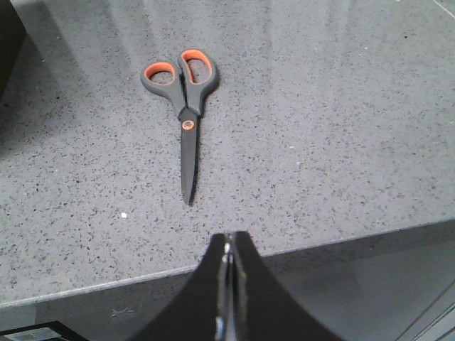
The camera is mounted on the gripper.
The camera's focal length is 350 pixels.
sideways offset of the scissors at (187, 94) from fingertips (centimeters; positive means right) = -3.9
